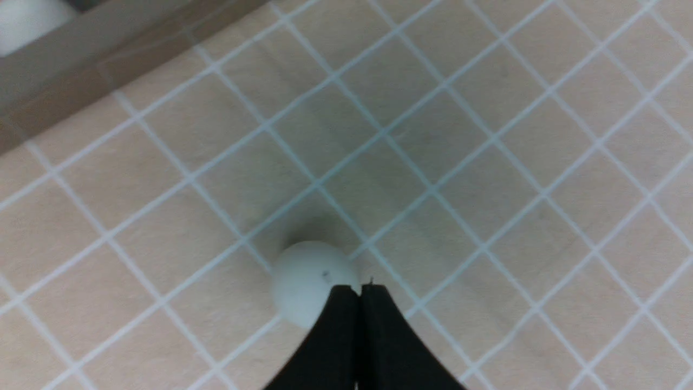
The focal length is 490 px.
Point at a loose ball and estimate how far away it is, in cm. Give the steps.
Position in the image: (309, 281)
Endpoints: (274, 304), (346, 255)
Size in pixels = sqrt((346 - 274)^2 + (304 - 255)^2) = 87 px
Physical size: about 3.6 cm
Depth = focal length * physical size / size in pixels = 490 * 3.6 / 87 = 20.3 cm
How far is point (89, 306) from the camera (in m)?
0.22
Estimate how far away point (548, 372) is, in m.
0.24
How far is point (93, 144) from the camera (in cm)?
23.1
